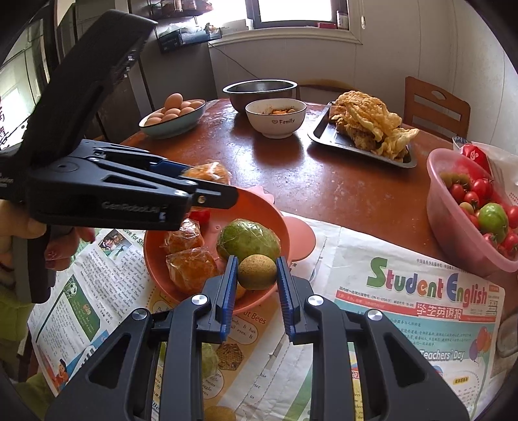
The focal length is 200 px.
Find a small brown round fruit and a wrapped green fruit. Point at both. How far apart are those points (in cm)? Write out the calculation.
Small brown round fruit: pixel (257, 272), depth ≈ 10.7 cm
Wrapped green fruit: pixel (248, 240), depth ≈ 15.6 cm
Gap in the image plane ≈ 1.4 cm
Depth gap = 15.6 − 10.7 = 4.9 cm
Total distance = √(gap in the image plane² + depth gap²) = √(1.4² + 4.9²) = 5.1 cm
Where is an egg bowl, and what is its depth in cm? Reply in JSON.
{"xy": [173, 123], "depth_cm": 38.2}
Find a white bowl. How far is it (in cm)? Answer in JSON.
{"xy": [275, 120], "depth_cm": 30.3}
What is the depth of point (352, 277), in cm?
16.2
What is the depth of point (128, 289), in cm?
17.0
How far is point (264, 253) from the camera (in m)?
0.155
